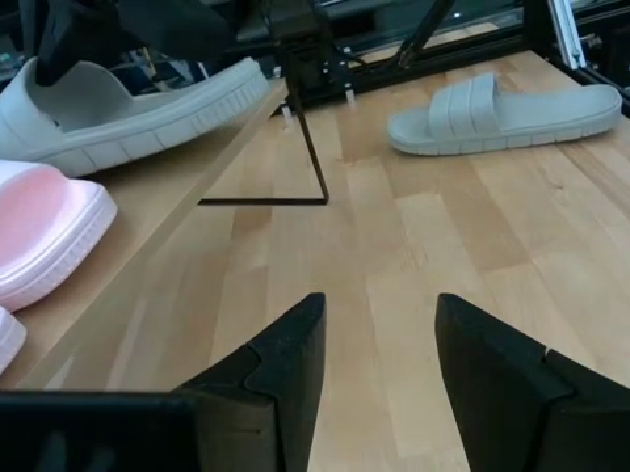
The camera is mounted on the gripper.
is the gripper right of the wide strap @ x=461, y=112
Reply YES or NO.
NO.

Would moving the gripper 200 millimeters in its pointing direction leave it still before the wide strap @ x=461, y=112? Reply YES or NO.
YES.

